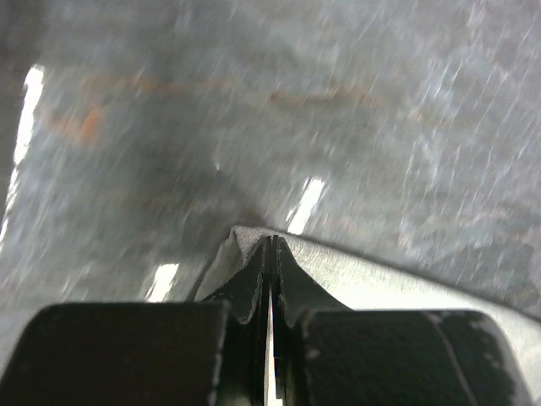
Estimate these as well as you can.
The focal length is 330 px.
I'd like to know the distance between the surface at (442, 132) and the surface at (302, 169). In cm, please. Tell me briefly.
Approximately 8.4 cm.
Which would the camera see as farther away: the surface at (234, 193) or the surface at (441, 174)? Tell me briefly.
The surface at (441, 174) is further.
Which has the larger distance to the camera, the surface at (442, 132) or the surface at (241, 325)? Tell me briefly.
The surface at (442, 132) is further.
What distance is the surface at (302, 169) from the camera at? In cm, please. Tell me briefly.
14.7 cm from the camera.
